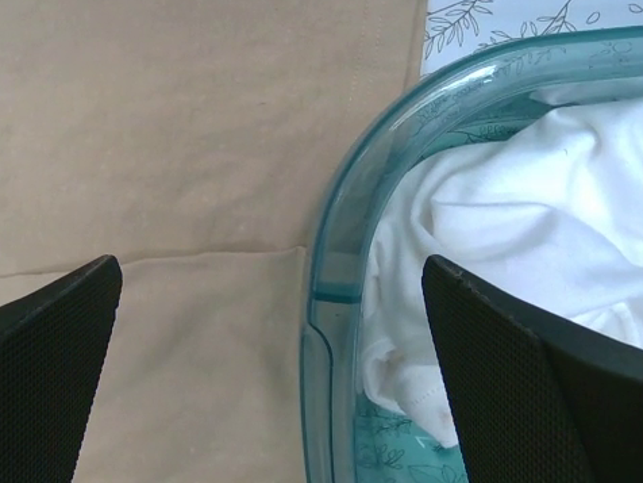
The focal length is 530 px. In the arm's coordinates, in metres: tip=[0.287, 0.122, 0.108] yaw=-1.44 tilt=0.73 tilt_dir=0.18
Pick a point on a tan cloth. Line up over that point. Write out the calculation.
Tan cloth: at (131, 64)
Going straight down, the gripper lands at: (280, 212)
Offset right in the picture ≈ -0.066 m
Offset up in the picture ≈ 0.066 m
Picture right, in the arm's axes = (cos(yaw), sin(yaw)) = (cos(-1.44), sin(-1.44)) = (0.130, -0.991)
Picture up, in the arm's axes = (-sin(yaw), cos(yaw)) = (0.991, 0.130)
Move = offset right × picture right + offset up × picture up = -0.066 × (0.130, -0.991) + 0.066 × (0.991, 0.130) = (0.057, 0.074) m
New position = tip + move = (0.287, 0.122) + (0.057, 0.074) = (0.344, 0.196) m
Distance to move = √(0.057² + 0.074²) = 0.093 m
Already lined up (within 0.02 m)? 0.093 ≥ 0.02, so no
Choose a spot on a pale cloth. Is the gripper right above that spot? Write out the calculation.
Pale cloth: at (578, 214)
Going straight down, the gripper lands at: (280, 212)
Offset right in the picture ≈ 0.113 m
Offset up in the picture ≈ 0.007 m
Picture right, in the arm's axes = (cos(yaw), sin(yaw)) = (cos(-1.44), sin(-1.44)) = (0.130, -0.991)
Picture up, in the arm's axes = (-sin(yaw), cos(yaw)) = (0.991, 0.130)
Move = offset right × picture right + offset up × picture up = 0.113 × (0.130, -0.991) + 0.007 × (0.991, 0.130) = (0.022, -0.111) m
New position = tip + move = (0.287, 0.122) + (0.022, -0.111) = (0.309, 0.011) m
Distance to move = √(0.022² + (-0.111)²) = 0.113 m
Lined up (within 0.02 m)? 0.113 ≥ 0.02, so no
